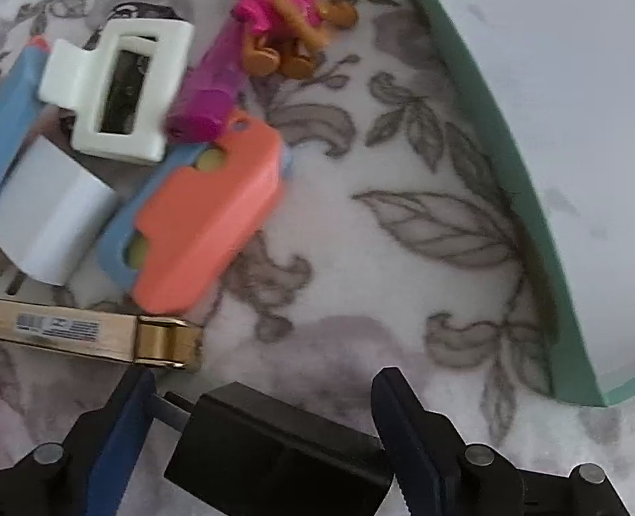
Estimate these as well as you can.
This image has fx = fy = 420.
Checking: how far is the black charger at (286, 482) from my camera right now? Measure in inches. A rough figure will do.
3 inches
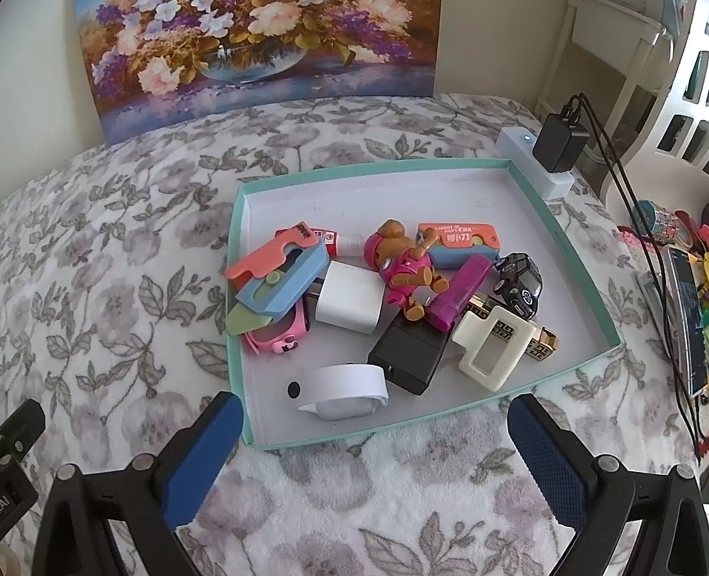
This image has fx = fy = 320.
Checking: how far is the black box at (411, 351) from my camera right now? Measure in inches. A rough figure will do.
8 inches
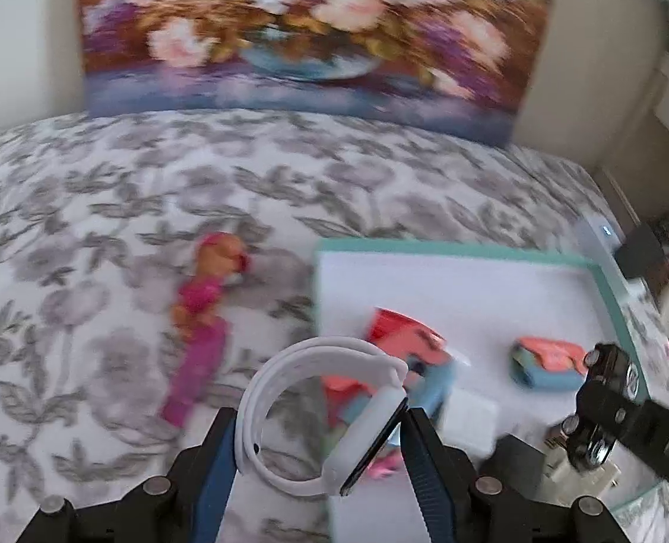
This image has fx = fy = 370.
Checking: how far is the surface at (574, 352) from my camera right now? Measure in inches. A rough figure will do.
10 inches
